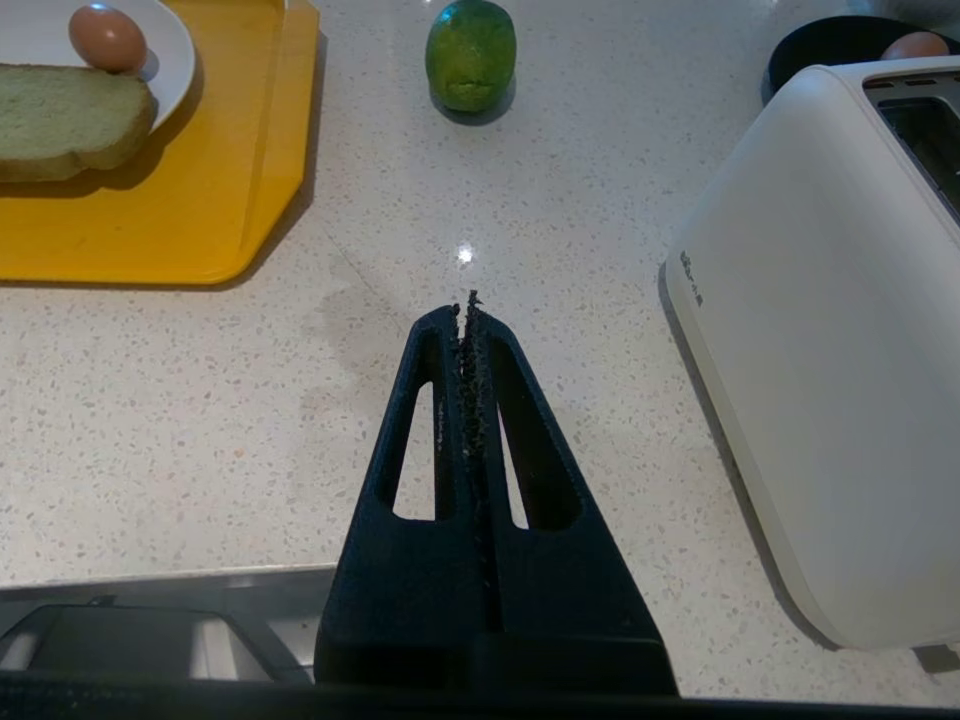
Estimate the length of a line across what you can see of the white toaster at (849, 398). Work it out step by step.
Actual size: about 24.9 cm
Opposite edges: (849, 64), (849, 647)
Size in pixels = 647 - 64 = 583 px
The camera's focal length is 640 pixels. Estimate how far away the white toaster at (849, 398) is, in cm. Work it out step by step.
Distance = focal length * actual size / size in pixels = 640 * 24.9 / 583 = 27.3 cm
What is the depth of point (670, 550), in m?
0.33
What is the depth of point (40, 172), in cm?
39.8
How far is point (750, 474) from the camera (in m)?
0.32
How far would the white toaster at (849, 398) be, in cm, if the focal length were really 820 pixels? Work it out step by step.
Distance = focal length * actual size / size in pixels = 820 * 24.9 / 583 = 35.0 cm
